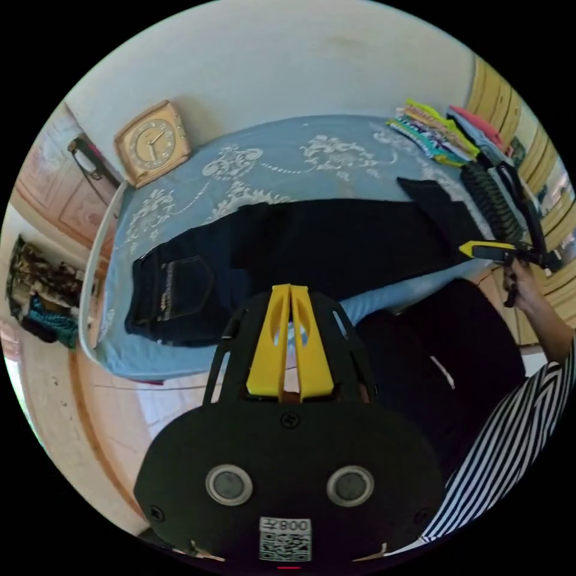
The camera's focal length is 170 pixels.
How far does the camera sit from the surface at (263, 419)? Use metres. 0.047
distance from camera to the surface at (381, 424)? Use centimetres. 4.2
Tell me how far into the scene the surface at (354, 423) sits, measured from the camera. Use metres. 0.044
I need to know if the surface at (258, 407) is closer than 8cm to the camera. yes
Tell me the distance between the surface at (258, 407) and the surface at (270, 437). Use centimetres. 1.2
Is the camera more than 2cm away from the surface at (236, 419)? yes
